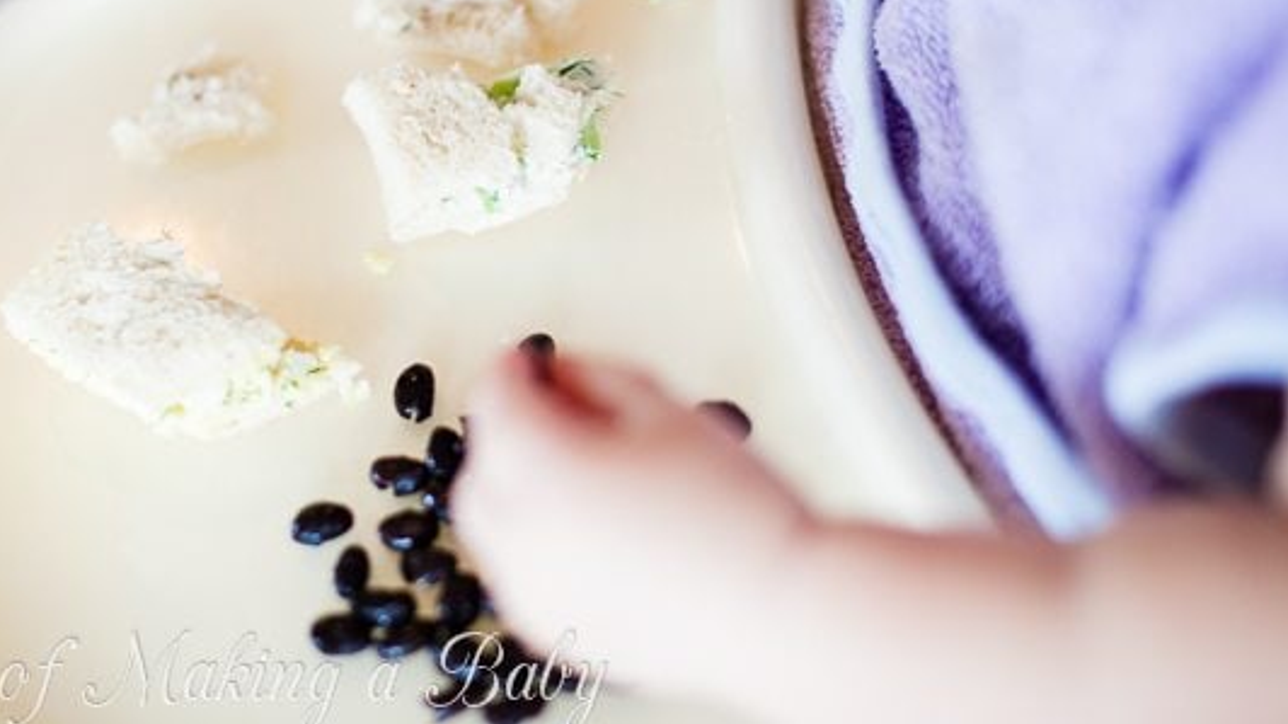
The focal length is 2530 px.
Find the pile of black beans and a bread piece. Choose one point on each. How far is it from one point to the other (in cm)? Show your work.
Pile of black beans: at (439, 572), depth ≈ 47.4 cm
Bread piece: at (168, 340), depth ≈ 49.1 cm
Offset in the image plane ≈ 6.8 cm
Depth offset = 49.1 - 47.4 = 1.7 cm
Total distance = √(offset in the image plane² + depth offset²) = √(6.8² + 1.7²) = 7.0 cm
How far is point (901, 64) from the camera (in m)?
0.50
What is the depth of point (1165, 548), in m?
0.40
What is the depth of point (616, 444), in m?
0.43
